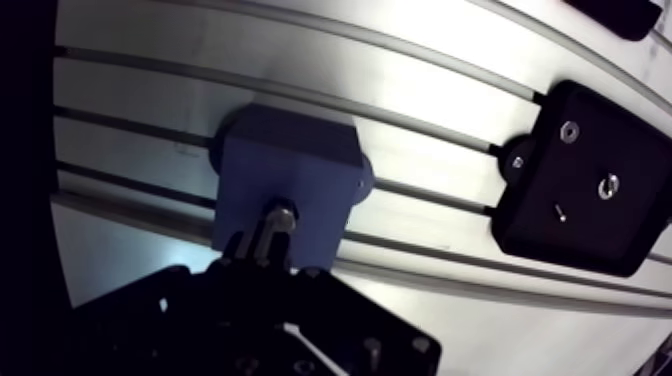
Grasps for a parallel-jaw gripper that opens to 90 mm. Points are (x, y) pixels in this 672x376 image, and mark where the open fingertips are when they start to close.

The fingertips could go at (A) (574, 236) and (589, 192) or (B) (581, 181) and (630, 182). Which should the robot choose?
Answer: B

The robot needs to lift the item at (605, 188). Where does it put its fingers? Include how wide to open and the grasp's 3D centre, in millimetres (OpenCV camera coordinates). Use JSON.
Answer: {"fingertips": [[592, 203], [619, 163]], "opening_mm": 46, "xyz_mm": [244, -13, 277]}

